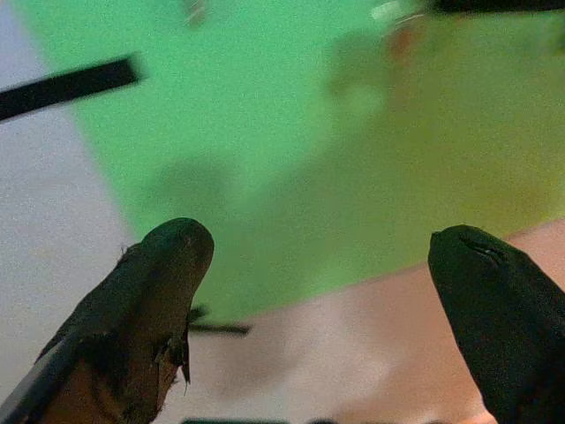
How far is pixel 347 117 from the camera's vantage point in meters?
0.284

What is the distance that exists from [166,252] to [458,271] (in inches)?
2.62

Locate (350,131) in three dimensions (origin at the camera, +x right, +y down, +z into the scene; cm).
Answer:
(5.2, -6.5, 29.1)

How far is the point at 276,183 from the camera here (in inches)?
11.86

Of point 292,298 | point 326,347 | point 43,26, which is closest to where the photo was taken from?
point 43,26

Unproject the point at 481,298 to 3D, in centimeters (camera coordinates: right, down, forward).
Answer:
(4.1, 1.8, 7.4)

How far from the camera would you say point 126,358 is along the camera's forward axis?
0.199 feet

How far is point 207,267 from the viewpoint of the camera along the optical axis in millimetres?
100

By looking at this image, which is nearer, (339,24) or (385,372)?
(339,24)

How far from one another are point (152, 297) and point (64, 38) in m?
0.210

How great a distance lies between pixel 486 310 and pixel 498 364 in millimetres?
10

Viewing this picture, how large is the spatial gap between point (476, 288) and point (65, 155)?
10.23 inches

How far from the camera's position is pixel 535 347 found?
0.197 feet

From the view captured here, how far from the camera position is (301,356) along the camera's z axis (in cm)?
45.0

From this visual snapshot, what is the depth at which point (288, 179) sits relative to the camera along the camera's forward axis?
0.302 meters

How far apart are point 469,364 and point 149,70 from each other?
23.3 cm

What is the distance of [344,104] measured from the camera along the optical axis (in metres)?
0.277

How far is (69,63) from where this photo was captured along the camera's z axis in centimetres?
21.5

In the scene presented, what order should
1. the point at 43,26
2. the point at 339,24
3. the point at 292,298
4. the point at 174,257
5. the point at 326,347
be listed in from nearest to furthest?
the point at 174,257
the point at 43,26
the point at 339,24
the point at 292,298
the point at 326,347

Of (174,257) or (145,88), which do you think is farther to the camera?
(145,88)

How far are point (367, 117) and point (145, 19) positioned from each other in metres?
0.172

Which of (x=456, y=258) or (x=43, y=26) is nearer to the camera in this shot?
(x=456, y=258)

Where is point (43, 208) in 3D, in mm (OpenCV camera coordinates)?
(-176, -2, 261)
